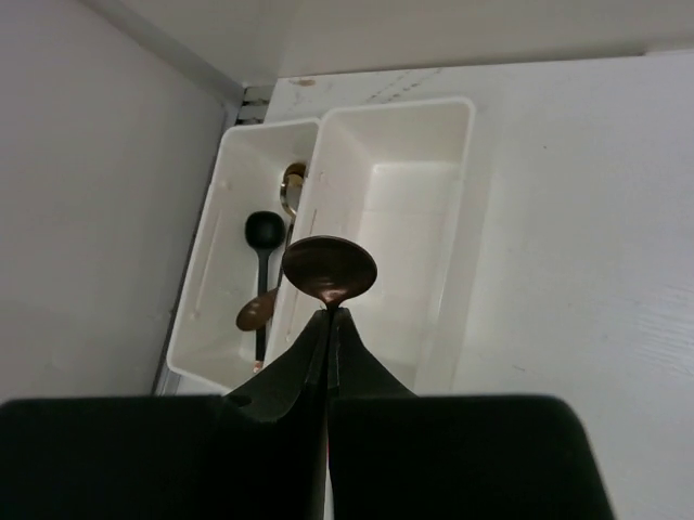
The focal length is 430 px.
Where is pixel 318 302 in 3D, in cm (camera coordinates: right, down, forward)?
(-2.9, 3.8, 40.8)

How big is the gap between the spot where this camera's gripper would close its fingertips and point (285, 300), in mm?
228

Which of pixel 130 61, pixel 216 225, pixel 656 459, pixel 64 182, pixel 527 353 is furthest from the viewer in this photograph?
pixel 130 61

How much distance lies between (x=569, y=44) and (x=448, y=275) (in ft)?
0.771

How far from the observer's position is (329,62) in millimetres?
503

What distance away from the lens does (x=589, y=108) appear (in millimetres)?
355

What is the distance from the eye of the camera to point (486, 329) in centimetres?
36.3

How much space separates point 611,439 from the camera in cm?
30.0

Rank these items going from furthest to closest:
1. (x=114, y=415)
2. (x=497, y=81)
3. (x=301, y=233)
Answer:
(x=497, y=81) > (x=301, y=233) > (x=114, y=415)

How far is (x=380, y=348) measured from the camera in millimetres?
410

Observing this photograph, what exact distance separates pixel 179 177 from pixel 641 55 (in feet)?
1.963

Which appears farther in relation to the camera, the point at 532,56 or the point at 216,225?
the point at 216,225

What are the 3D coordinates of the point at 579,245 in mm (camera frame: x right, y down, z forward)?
(183, -14, 337)

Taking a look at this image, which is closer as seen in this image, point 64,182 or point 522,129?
point 522,129

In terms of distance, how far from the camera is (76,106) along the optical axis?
0.527m

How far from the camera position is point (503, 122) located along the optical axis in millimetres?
393

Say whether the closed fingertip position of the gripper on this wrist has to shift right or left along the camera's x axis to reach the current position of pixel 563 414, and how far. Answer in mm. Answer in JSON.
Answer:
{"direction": "right", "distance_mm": 22}

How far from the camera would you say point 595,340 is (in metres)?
0.318

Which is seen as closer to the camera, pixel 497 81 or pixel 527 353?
pixel 527 353

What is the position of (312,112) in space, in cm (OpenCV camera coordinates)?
(-4.5, -18.9, 53.4)

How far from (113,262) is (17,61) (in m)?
0.261

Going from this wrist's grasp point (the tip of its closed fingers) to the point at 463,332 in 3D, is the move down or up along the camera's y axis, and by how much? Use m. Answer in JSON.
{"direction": "down", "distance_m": 0.041}

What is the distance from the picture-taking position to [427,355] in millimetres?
293

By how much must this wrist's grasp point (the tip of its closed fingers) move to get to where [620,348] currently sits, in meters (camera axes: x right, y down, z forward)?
(0.203, 0.043, 0.160)

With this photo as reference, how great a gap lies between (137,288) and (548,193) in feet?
1.862

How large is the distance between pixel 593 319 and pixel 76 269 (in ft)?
1.955

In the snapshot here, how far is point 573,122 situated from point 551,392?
0.733ft
